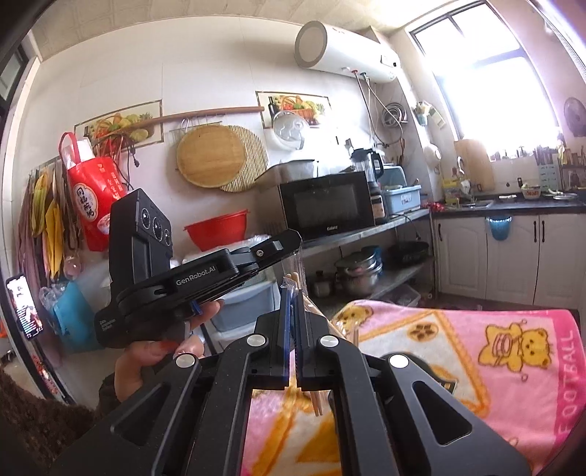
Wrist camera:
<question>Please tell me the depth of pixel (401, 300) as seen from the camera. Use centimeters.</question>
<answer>around 124.6 cm</answer>
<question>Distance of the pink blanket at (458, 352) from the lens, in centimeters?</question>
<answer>around 36.1 cm</answer>
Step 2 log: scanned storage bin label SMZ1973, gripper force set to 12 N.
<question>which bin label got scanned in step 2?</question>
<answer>SMZ1973</answer>
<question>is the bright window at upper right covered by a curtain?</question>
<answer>no, it's uncovered</answer>
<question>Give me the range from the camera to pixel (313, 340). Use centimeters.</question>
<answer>around 8.0 cm</answer>
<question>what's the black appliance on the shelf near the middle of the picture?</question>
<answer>a microwave oven</answer>
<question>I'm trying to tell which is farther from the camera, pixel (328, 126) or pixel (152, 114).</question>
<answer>pixel (328, 126)</answer>
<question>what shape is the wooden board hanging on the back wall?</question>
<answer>The wooden board is round.</answer>
